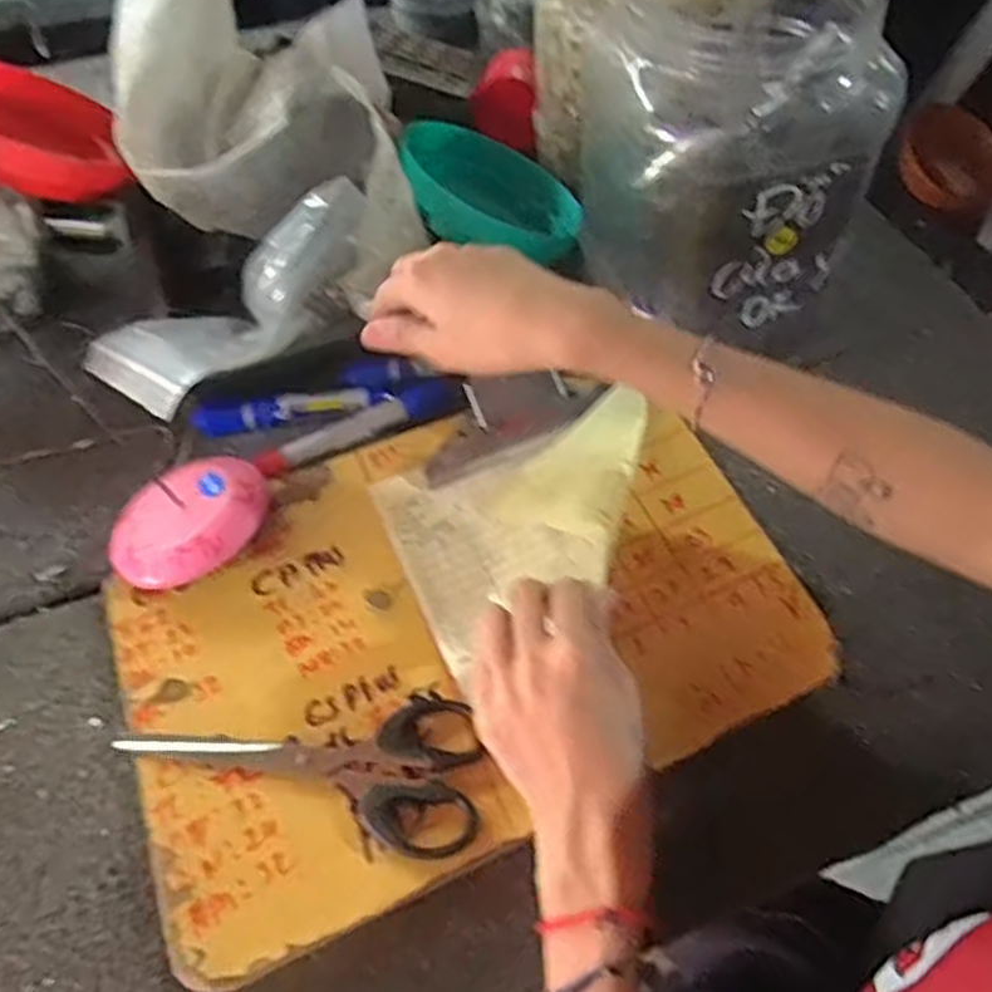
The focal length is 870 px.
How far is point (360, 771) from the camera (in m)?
0.407
